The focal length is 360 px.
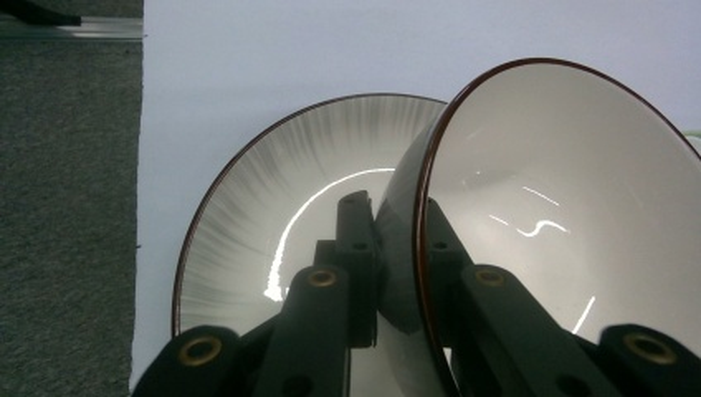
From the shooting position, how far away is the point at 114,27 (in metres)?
1.084

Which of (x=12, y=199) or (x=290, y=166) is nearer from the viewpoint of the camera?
(x=290, y=166)

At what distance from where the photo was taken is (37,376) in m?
0.689

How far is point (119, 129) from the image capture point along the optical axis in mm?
938

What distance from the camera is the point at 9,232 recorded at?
30.71 inches

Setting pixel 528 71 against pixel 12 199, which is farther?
pixel 12 199

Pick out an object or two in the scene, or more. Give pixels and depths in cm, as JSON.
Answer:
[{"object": "plate", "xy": [263, 215], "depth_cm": 14.9}, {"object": "bowl", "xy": [562, 205], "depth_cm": 13.0}]

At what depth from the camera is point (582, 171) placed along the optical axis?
12.0 centimetres

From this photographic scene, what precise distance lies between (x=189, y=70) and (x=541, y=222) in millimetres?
192

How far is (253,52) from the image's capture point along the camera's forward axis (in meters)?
0.213

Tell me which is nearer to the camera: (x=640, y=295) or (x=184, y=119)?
(x=640, y=295)

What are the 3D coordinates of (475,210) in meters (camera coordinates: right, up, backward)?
(0.048, -0.005, -0.138)

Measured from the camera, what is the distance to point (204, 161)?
0.176 meters

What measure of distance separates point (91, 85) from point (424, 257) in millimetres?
1215

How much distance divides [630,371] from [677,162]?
82 mm

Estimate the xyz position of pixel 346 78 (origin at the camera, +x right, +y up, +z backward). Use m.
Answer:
(-0.003, 0.073, -0.217)

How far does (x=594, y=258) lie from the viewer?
5.03 inches

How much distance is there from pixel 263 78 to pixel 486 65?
0.156m
